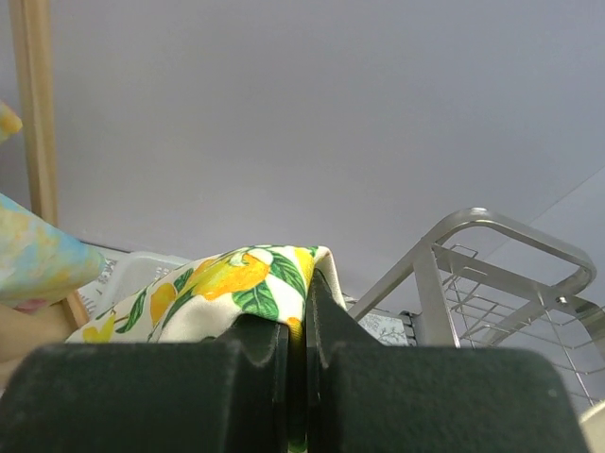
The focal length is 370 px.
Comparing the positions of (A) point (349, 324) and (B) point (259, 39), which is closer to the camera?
(A) point (349, 324)

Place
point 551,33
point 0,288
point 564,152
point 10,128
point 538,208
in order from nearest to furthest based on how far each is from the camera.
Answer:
point 0,288 < point 10,128 < point 551,33 < point 564,152 < point 538,208

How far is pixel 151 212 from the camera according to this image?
0.62 metres

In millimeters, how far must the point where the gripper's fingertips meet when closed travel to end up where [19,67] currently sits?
328

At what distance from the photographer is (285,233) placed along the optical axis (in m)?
0.67

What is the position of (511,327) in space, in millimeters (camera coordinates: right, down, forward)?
(274, 128, 483)

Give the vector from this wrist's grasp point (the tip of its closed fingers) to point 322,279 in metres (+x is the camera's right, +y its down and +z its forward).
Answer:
(0.009, -0.002, -0.016)

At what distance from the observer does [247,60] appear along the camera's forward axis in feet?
1.46

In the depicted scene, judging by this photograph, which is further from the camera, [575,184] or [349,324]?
[575,184]

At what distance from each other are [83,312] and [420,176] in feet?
1.71

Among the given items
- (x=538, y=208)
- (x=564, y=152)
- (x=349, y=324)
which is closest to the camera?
(x=349, y=324)

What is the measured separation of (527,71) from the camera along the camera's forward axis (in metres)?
0.46

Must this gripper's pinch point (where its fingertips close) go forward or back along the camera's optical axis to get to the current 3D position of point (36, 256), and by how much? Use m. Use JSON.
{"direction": "forward", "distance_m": 0.132}

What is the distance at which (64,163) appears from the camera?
53.8 cm

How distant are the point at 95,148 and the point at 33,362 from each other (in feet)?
1.89

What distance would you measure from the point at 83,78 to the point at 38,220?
250 mm

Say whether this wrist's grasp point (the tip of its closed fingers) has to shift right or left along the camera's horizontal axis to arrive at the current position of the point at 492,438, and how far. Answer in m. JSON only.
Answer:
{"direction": "right", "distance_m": 0.017}

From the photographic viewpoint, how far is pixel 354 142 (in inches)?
21.01

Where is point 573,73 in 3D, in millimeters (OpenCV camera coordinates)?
(339, -198, 460)

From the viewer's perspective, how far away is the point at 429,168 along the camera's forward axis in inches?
22.34

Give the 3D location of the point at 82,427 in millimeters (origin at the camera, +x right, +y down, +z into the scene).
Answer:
(-18, 16, 30)

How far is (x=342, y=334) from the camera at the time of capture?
0.08 m

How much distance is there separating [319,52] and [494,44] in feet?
0.68

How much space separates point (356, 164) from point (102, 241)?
461 millimetres

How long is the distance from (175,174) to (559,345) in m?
0.58

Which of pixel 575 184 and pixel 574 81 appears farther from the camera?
pixel 575 184

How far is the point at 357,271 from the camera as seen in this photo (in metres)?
0.75
